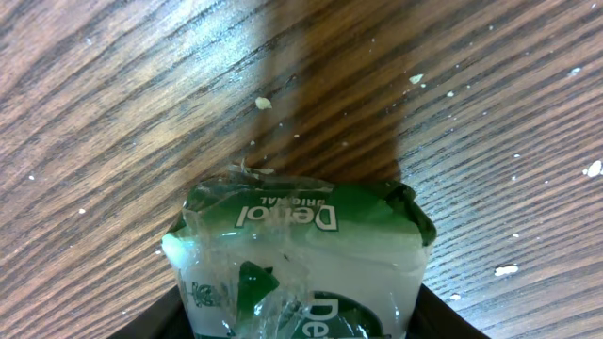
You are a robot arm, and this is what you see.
1. Straight-line distance, the surface at x=523, y=85 to the surface at x=536, y=245? A rough figure will do.
0.05 m
2. what is distance of the surface at x=536, y=245 to the camera
A rough figure will do.
0.09 m
3. Give the depth of the surface at x=278, y=222 relative to the camera. A rough figure will do.
0.06 m
4. Where along the depth axis is the surface at x=523, y=85, counting from the camera? A rough figure will do.
0.07 m
5. Which is nearer in depth, the surface at x=474, y=252 or the surface at x=376, y=13?
the surface at x=376, y=13
6. Let me know the depth of the surface at x=600, y=149. A rough figure will do.
0.07 m
7. Please tell me the depth of the surface at x=223, y=217 as seen from the camera. A rough figure will do.
0.06 m
